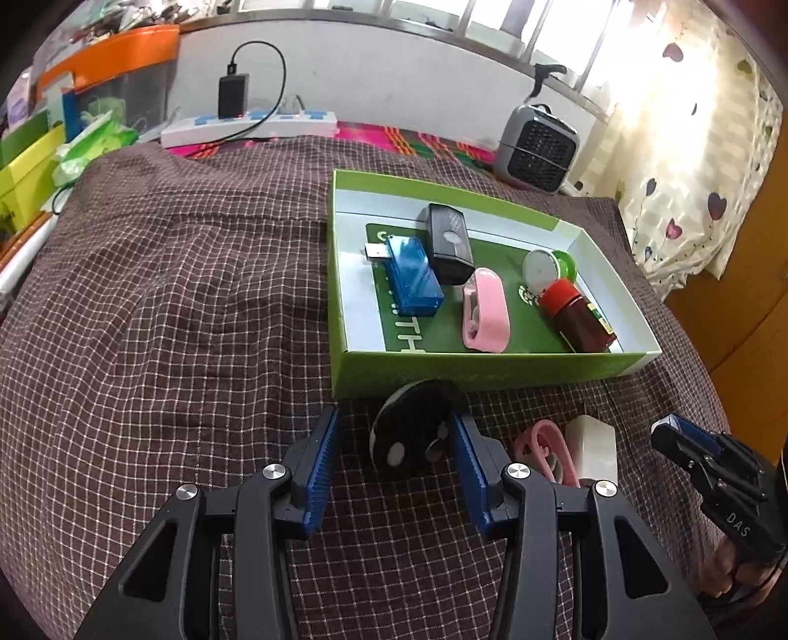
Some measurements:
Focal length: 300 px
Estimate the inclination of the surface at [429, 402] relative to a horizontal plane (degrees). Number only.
44
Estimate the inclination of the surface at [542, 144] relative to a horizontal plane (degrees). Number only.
85
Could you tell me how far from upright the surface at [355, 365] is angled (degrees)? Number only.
0
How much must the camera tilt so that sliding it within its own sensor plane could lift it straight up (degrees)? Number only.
49
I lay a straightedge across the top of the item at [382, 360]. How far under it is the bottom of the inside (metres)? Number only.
0.04
